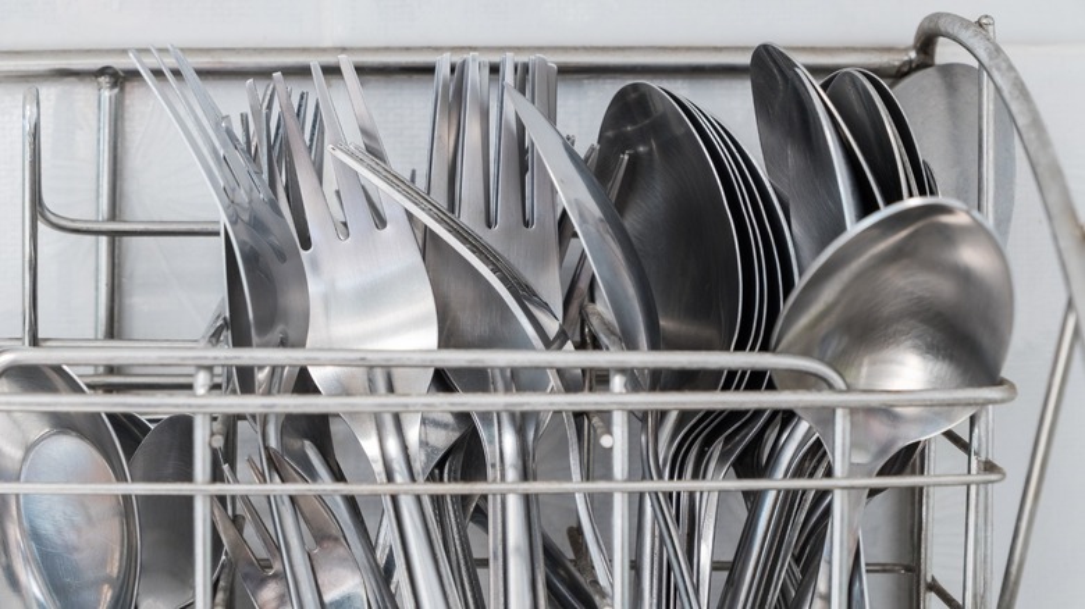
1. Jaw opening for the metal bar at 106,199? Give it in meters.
0.004
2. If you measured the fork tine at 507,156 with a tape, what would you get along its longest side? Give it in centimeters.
3.8
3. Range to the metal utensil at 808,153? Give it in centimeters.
33.4
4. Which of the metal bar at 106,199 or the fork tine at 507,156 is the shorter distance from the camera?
fork tine
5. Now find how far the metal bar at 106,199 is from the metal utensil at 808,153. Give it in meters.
0.186
